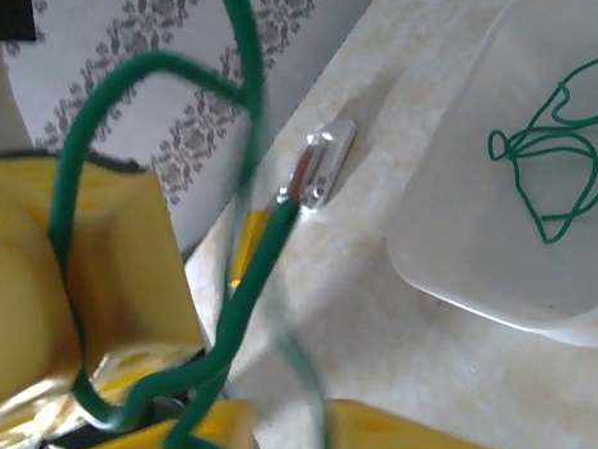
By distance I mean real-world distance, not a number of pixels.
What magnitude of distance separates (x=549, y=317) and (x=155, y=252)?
28.8cm

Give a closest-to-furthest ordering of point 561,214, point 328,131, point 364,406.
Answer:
point 364,406 < point 561,214 < point 328,131

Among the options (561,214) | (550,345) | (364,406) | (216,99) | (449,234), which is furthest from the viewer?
(216,99)

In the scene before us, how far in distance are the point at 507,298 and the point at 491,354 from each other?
0.038 metres

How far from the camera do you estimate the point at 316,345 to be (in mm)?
435

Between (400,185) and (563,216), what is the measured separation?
0.511 feet

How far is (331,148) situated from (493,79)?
202 millimetres

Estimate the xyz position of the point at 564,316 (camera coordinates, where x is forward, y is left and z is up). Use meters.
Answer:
(0.295, -0.156, -0.054)

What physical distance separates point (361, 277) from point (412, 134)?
0.147 m

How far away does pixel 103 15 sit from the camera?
1.952ft

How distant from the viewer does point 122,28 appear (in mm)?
609

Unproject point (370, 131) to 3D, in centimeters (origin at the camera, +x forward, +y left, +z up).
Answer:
(52.5, -7.5, 9.6)

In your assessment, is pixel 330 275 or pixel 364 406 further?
pixel 330 275

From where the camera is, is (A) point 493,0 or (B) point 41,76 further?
(B) point 41,76

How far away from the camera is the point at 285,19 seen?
68.7 cm

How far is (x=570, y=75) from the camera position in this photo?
1.210 feet

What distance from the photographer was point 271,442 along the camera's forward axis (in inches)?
16.50

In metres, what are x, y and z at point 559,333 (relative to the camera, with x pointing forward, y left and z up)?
(0.241, -0.125, -0.053)

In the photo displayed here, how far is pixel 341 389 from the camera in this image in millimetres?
391

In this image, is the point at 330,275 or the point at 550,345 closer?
the point at 550,345

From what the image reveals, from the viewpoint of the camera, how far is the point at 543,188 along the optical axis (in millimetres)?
345

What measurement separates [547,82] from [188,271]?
481 mm

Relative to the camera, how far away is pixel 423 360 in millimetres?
351
